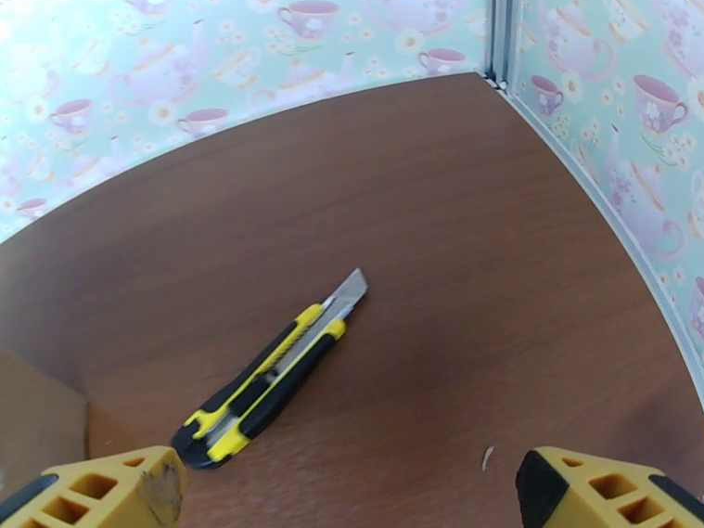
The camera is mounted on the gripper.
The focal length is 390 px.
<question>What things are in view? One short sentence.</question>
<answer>A yellow-and-black utility knife lies on a brown wood-look surface, with a plain brown box-like object at the left edge, teapot-and-teacup patterned walls behind, and two yellow gripper fingers in front.</answer>
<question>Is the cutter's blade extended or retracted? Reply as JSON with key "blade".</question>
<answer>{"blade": "extended"}</answer>
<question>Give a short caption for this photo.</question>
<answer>Utility knife on a wooden tabletop</answer>
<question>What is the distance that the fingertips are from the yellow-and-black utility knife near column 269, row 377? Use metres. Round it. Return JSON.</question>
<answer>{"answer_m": 0.16}</answer>
